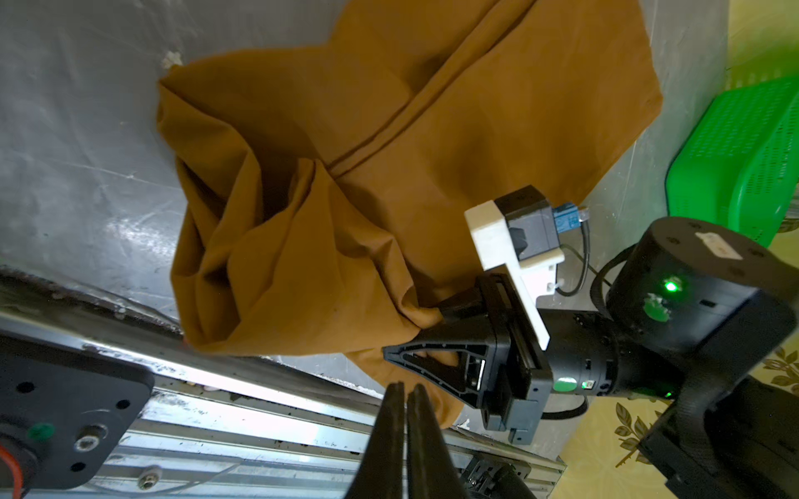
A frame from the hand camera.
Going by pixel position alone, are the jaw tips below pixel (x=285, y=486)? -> no
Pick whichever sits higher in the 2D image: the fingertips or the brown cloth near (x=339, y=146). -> the brown cloth near (x=339, y=146)
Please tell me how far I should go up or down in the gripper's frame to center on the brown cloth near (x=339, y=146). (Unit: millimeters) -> 59 mm up
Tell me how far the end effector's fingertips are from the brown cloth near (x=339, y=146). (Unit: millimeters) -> 140 mm
